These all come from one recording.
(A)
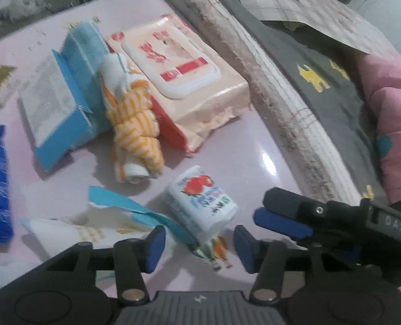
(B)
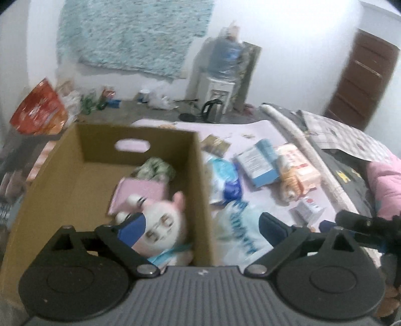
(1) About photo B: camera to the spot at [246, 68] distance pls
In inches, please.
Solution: About 66.9 inches
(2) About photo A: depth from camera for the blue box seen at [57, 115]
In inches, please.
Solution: About 7.1 inches
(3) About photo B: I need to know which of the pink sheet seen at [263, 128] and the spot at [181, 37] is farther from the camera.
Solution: The spot at [181, 37]
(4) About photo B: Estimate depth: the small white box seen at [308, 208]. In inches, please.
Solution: About 16.1 inches
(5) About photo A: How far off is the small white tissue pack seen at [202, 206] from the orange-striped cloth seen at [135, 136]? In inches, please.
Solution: About 3.4 inches
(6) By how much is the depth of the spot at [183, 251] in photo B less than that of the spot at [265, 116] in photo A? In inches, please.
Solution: 2.1 inches
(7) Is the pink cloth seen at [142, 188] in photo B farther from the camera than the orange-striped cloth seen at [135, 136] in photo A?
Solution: Yes
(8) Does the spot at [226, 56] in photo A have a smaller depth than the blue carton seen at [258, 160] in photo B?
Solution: Yes
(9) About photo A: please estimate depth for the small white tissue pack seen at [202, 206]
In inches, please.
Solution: About 7.2 inches
